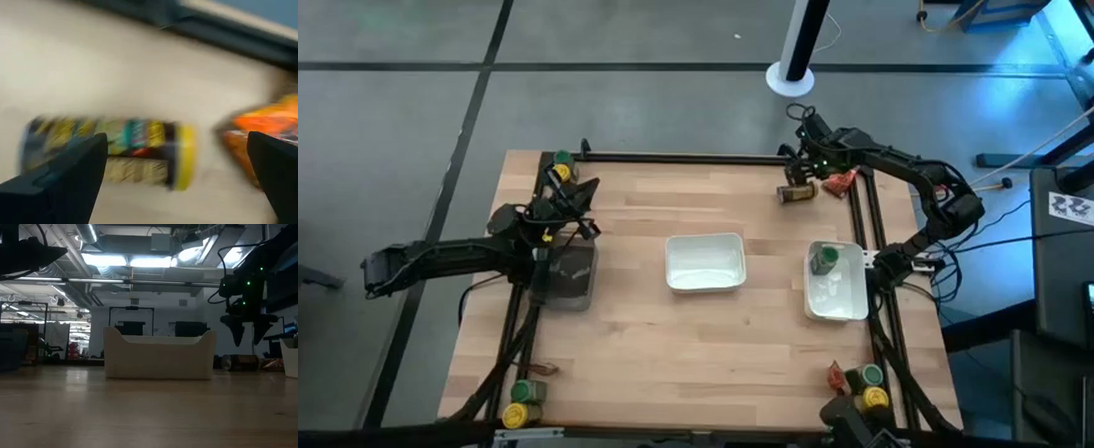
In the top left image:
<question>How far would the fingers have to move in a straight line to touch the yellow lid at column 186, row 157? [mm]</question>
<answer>about 55 mm</answer>
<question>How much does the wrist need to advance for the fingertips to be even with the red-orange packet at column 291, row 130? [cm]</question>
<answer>about 5.8 cm</answer>
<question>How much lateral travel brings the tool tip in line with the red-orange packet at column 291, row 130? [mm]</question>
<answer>right 97 mm</answer>
